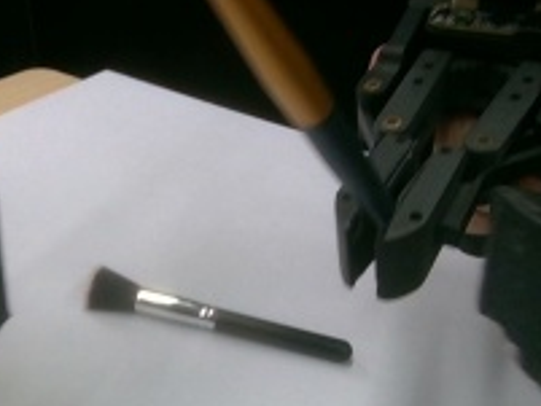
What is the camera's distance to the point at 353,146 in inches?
4.67

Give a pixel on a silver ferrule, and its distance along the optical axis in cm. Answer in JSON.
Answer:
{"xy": [178, 307], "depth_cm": 32.0}

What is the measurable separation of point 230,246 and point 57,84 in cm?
35.5

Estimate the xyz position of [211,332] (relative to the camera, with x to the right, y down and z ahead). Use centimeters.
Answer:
(-3.4, 7.1, 32.2)

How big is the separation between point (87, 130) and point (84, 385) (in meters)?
0.279

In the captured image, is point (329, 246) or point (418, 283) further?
point (329, 246)

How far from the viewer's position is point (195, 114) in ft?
1.839

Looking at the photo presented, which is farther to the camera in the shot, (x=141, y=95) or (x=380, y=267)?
(x=141, y=95)

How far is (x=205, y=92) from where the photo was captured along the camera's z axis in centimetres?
119.4

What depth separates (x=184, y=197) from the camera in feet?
1.415

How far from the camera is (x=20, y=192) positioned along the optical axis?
40.1 cm

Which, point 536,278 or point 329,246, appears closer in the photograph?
point 536,278

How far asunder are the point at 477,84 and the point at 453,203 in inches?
2.52

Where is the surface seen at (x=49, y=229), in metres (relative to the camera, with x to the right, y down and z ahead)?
(-0.147, 0.018, 0.372)

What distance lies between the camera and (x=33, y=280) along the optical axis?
1.079 feet

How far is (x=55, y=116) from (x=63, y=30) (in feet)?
3.090

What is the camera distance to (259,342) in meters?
0.322

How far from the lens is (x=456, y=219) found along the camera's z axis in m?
0.156
